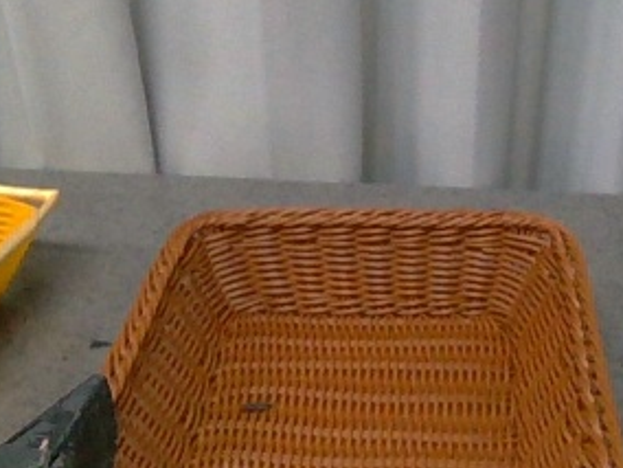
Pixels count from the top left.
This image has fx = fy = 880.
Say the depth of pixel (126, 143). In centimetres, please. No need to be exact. 73 cm or so.
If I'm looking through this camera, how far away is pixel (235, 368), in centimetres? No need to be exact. 51 cm, roughly.
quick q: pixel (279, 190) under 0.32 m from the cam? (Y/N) N
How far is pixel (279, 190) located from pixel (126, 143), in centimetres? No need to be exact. Around 13 cm.
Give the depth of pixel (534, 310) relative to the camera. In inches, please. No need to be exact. 20 in or so.
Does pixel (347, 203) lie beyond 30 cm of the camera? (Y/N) Y
